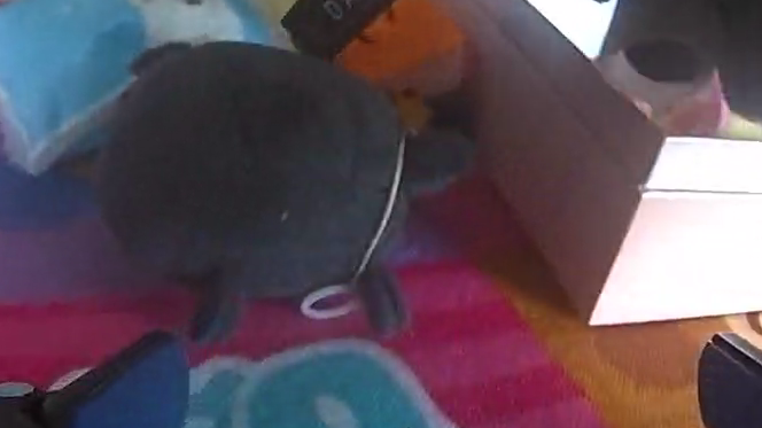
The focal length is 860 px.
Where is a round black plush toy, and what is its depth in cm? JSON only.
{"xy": [254, 170], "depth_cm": 20.0}
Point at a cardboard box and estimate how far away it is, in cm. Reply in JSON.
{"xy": [650, 227], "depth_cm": 25.0}
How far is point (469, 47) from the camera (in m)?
0.355
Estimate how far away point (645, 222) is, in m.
0.248
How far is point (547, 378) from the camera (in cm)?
24.1
